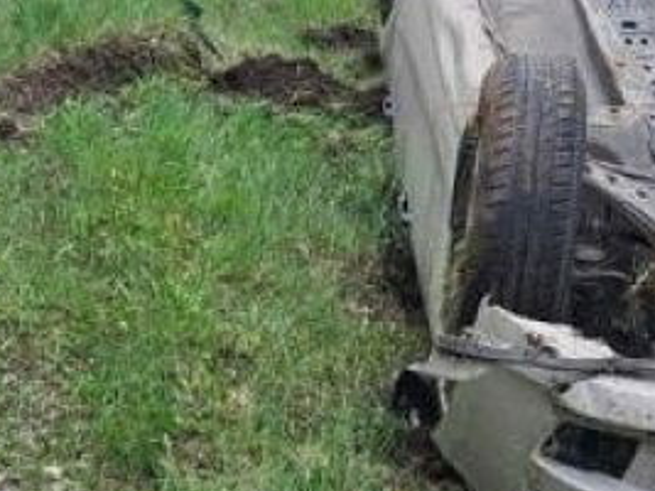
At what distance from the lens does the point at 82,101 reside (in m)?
6.25

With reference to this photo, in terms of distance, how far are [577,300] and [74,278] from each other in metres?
1.52

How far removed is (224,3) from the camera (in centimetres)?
835

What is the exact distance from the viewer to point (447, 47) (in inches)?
195

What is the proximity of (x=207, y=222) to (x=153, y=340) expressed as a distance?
0.87 meters

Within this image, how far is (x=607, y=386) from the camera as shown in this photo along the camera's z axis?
338 cm

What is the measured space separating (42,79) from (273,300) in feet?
6.05

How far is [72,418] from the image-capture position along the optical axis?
4232mm

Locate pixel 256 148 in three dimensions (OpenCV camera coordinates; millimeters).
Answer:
(-253, -347, 6124)

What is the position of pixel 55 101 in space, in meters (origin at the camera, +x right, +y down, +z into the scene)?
(-0.99, -0.53, 6.29)

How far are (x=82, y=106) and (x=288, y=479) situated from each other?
245 cm

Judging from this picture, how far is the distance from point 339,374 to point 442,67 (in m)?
0.94

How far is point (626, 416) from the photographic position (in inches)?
131

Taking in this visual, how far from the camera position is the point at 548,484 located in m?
3.48

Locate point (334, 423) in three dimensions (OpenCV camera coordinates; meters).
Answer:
(0.02, 0.45, 4.43)

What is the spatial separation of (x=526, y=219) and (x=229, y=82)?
336 cm

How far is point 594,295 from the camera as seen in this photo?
410 cm

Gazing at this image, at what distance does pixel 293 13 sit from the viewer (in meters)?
8.59
